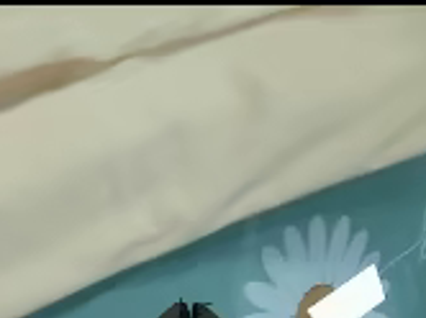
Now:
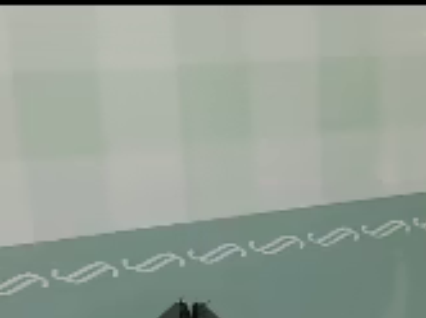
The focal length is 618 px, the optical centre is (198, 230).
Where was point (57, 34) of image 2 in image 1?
out of view
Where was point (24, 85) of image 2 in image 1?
out of view
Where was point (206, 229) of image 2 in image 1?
out of view
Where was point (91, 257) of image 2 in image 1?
out of view
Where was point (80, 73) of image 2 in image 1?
out of view
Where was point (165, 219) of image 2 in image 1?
out of view
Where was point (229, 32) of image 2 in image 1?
out of view
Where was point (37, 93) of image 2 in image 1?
out of view
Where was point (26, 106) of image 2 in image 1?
out of view
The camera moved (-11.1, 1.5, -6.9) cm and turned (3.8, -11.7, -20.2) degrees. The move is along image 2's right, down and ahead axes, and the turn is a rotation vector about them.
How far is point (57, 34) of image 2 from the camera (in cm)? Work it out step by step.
In image 1: out of view, so can't triangulate
Estimated depth ≈ 28.4 cm
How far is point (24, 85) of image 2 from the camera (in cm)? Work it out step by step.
In image 1: out of view, so can't triangulate
Estimated depth ≈ 28.4 cm
